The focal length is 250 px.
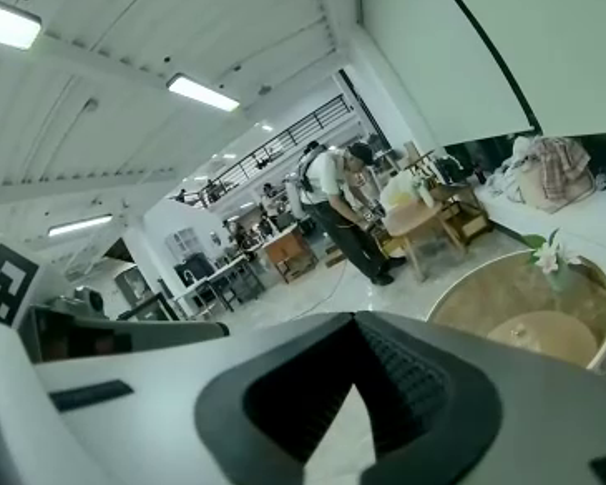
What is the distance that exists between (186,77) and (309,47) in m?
2.019

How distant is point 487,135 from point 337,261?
2948 mm

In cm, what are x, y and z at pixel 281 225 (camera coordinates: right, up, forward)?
(-42.1, 32.9, 489.8)

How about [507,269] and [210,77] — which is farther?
[210,77]

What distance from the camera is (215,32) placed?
195.0cm

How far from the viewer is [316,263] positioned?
4.628 meters

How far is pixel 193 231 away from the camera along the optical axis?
18.348 ft

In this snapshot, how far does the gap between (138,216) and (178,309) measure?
2259mm

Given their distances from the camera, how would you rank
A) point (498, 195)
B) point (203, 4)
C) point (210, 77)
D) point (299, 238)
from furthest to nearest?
1. point (299, 238)
2. point (210, 77)
3. point (203, 4)
4. point (498, 195)

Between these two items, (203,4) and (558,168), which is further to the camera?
(203,4)

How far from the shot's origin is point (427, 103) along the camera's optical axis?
2092 millimetres

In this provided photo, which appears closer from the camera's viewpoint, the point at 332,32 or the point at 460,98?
the point at 460,98

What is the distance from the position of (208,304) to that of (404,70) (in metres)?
5.652

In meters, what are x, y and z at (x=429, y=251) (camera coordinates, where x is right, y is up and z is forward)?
(1.239, -0.127, 2.303)

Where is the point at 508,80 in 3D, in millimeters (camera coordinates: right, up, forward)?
(1021, 788, 813)

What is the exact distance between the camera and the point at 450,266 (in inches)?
72.53

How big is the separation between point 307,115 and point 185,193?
319.7 centimetres

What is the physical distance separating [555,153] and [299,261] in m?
4.218

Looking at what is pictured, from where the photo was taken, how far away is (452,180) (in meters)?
1.691

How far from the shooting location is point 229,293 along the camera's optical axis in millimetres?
5524

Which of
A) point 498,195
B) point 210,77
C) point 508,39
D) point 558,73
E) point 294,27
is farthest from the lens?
point 210,77

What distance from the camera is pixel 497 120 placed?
112.5 cm

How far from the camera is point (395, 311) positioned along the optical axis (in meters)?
1.874
